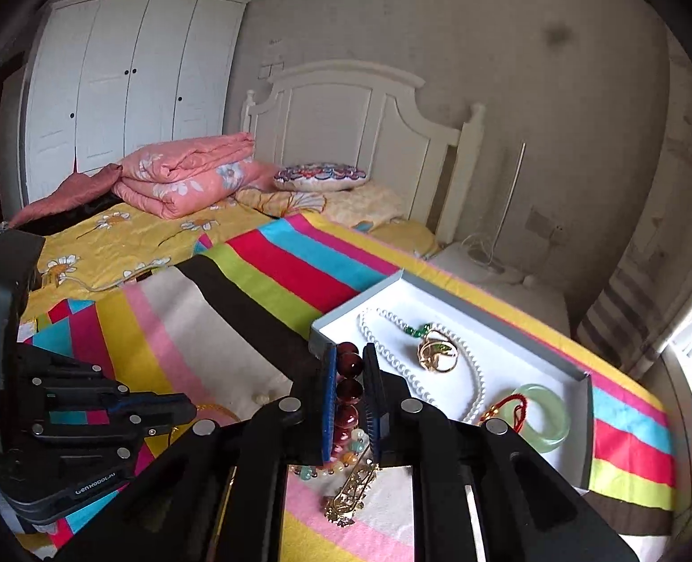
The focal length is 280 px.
Query: In this image, which is closer: the spot at pixel <502, 85> or the spot at pixel <297, 73>?
Result: The spot at pixel <502, 85>.
Query: If I'm looking through this camera, how far away is the spot at pixel <465, 151>?
Result: Around 87.3 centimetres.
Query: what is distance of the spot at pixel <452, 170> to the camera
Result: Around 96.4 centimetres.
Query: From this vantage point, how far off is the spot at pixel <336, 89>?
Result: Around 111.5 centimetres.
Query: Distance, the spot at pixel <465, 151> to the spot at pixel <502, 85>?
Result: Around 33.8 centimetres.
Query: Depth of the spot at pixel <138, 159> from the viewer?
Result: Around 85.1 centimetres.
